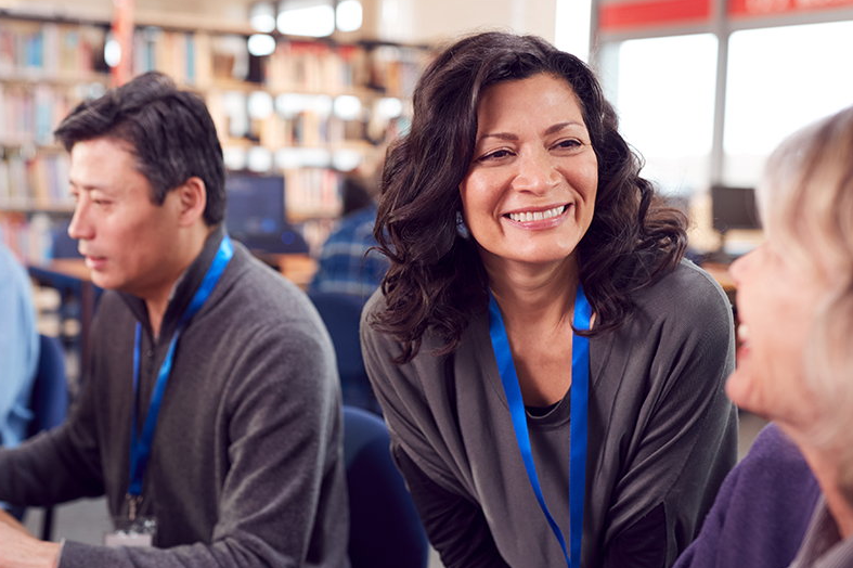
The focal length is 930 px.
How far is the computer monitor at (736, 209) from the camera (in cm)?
584.0
